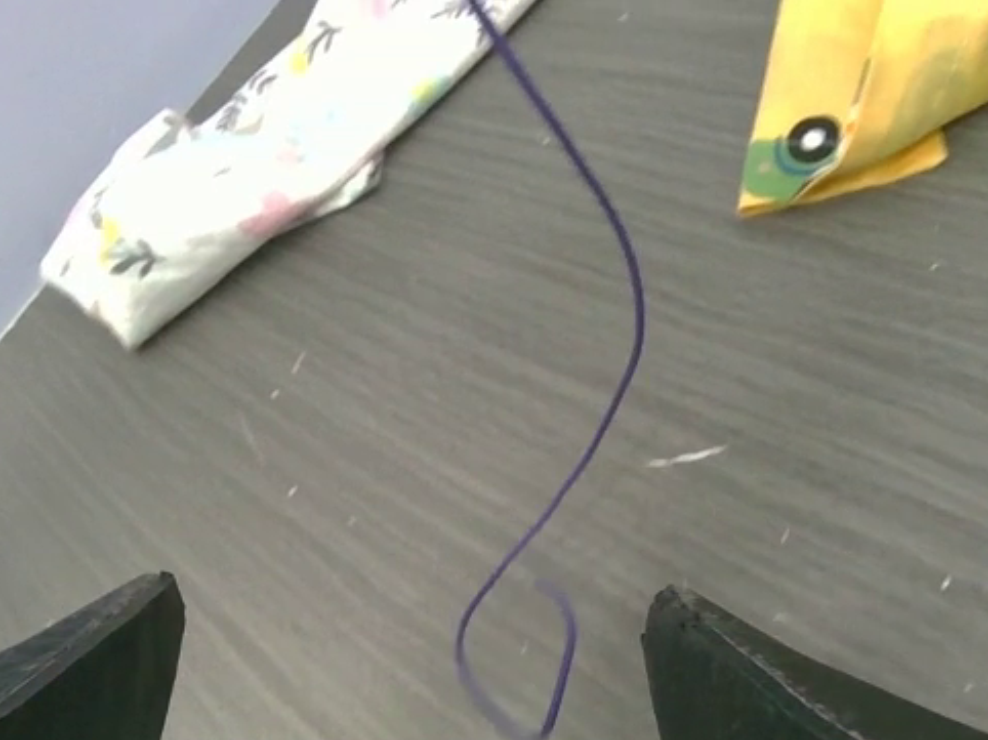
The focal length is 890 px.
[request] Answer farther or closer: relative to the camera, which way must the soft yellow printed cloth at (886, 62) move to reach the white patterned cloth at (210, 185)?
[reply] farther
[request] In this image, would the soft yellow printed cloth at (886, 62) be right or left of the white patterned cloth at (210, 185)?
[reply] right
